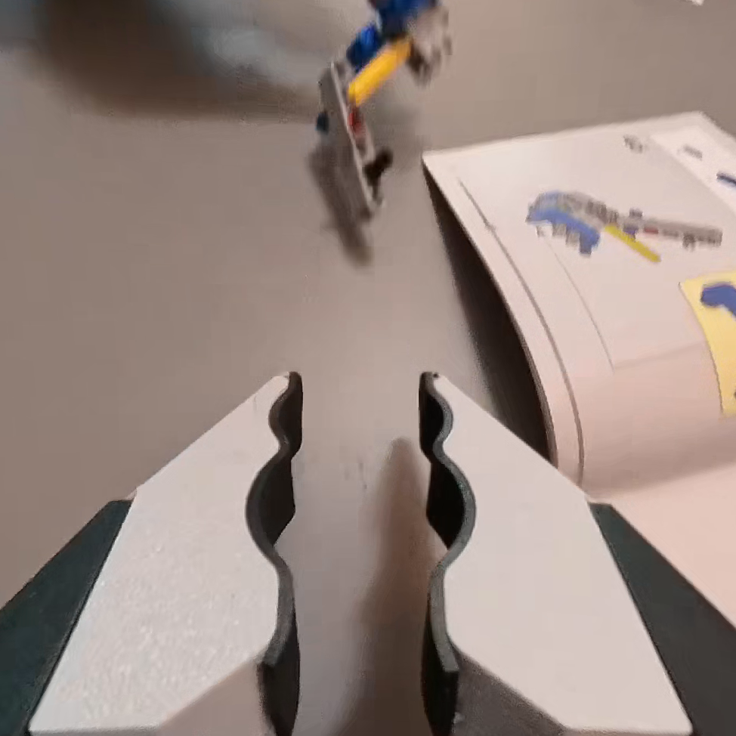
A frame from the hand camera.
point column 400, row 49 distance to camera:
18.1 centimeters
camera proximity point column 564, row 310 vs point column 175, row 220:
point column 564, row 310
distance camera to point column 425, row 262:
19.8 centimeters
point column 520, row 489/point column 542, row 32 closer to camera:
point column 520, row 489
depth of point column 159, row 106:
21.6 centimeters
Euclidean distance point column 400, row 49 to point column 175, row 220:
8.3 centimeters
